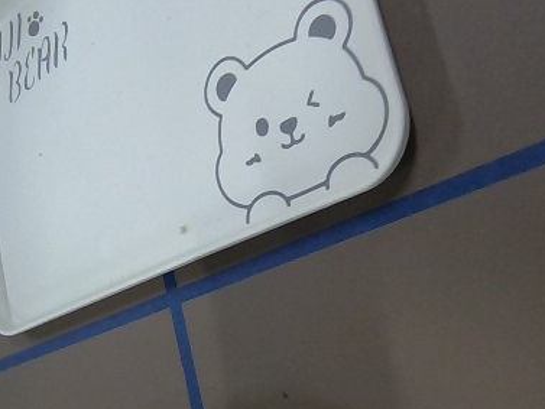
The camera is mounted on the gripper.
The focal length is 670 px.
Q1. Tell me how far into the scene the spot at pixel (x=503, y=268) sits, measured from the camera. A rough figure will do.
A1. Roughly 30 cm.

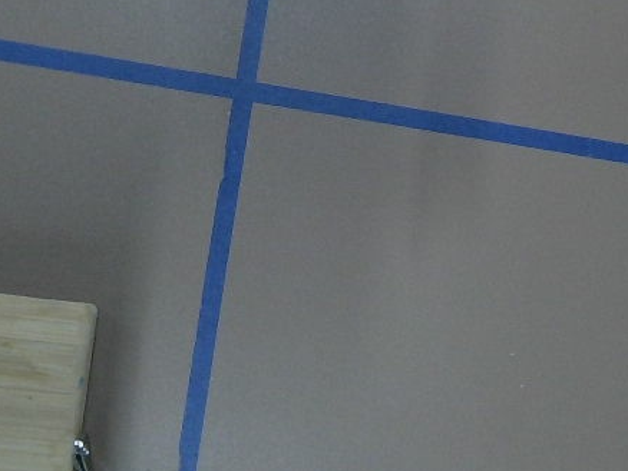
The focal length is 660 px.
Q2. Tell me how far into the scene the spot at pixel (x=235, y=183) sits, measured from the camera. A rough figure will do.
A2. Roughly 33 cm.

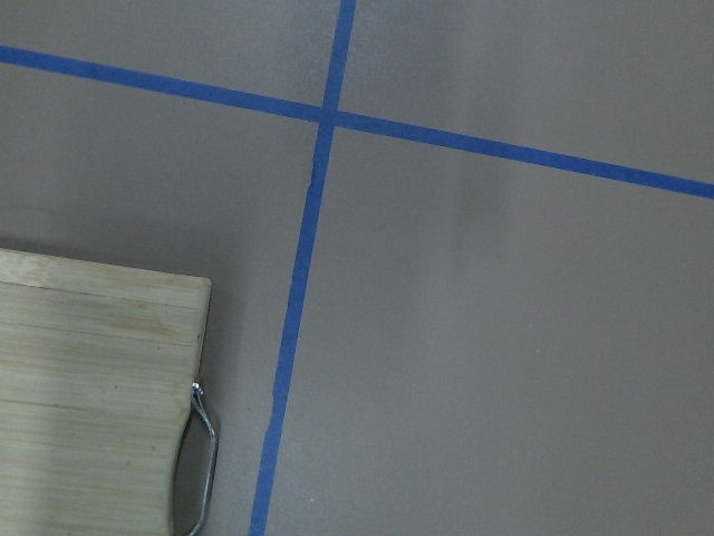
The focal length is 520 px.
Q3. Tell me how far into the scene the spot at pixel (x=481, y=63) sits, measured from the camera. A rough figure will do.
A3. Roughly 35 cm.

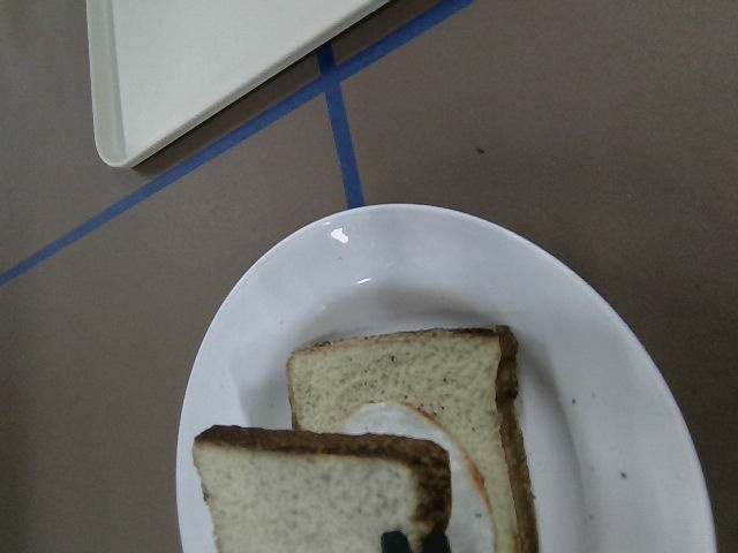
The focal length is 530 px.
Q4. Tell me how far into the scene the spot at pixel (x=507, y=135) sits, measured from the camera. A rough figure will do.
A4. Roughly 23 cm.

